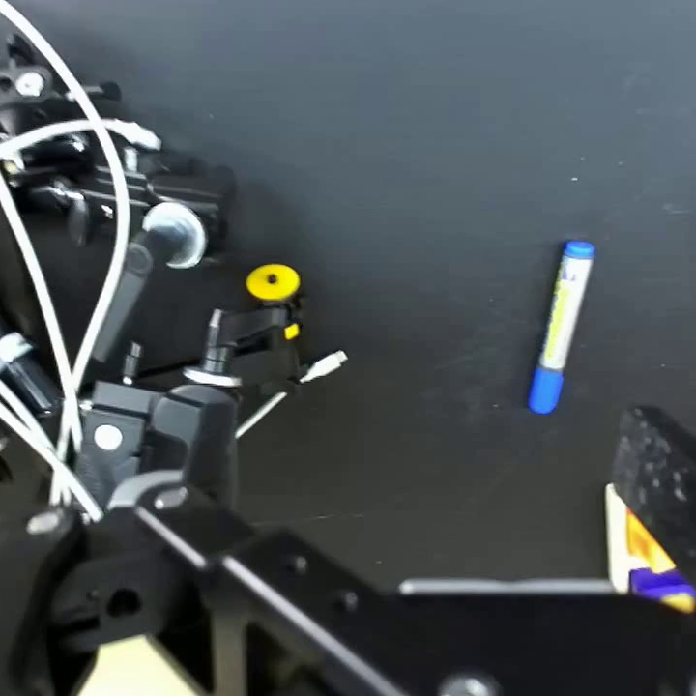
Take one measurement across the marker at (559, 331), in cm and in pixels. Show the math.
Actual span ≈ 13.1 cm
Opposite edges: (539, 413), (582, 240)
Span in the image = √((582 − 539)² + (413 − 240)²) = 178 px
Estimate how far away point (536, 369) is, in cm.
51.8
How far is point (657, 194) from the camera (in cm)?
46.0
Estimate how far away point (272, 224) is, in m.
0.49
